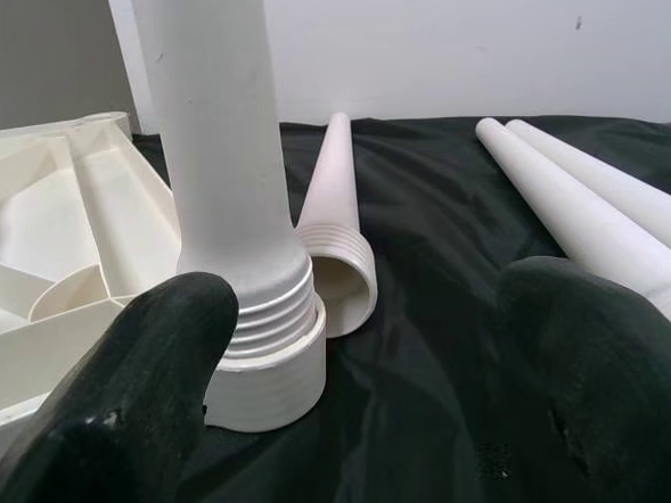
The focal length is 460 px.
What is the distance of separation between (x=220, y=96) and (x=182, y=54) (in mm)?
16

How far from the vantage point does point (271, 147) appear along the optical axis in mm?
159

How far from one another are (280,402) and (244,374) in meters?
0.018

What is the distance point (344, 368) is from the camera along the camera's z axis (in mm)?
211

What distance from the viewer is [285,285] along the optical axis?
0.177 meters

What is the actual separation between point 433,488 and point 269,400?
6.7 centimetres

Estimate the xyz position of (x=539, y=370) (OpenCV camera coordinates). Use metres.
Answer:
(0.038, 0.022, 0.087)

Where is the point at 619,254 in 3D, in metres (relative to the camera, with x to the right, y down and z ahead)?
(0.134, 0.001, 0.221)

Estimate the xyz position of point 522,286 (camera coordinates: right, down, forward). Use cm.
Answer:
(3.7, 0.7, 9.2)

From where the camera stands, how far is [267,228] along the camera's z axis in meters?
0.166

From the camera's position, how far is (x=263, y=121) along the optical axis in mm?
153

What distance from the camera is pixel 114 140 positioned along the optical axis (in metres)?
0.546

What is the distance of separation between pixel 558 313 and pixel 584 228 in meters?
0.203

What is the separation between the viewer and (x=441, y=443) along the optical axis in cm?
17.3

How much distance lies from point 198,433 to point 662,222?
0.883ft

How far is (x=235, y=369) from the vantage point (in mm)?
182

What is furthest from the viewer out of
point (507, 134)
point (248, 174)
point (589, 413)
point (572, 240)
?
point (507, 134)

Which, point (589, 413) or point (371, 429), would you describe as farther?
point (371, 429)

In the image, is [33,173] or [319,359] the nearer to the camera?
[319,359]

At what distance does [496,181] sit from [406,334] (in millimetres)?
234

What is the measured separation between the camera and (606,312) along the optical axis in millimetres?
71

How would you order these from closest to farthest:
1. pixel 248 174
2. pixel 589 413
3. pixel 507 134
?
pixel 589 413, pixel 248 174, pixel 507 134

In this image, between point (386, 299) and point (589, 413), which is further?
point (386, 299)
